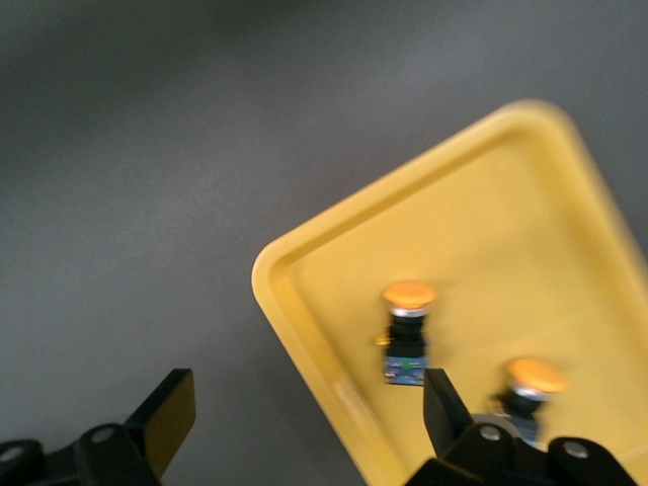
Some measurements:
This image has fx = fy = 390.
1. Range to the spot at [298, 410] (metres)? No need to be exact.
About 0.37m.
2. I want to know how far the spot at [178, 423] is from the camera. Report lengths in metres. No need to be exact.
About 0.14m.
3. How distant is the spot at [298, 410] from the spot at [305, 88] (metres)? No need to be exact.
About 0.29m.
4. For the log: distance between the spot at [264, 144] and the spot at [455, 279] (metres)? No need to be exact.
About 0.20m.
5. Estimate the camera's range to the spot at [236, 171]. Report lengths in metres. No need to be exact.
About 0.34m.
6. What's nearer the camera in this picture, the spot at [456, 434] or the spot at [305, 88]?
The spot at [456, 434].
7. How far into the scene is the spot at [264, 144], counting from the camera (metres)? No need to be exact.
About 0.33m.
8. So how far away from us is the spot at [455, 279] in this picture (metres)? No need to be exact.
About 0.33m.
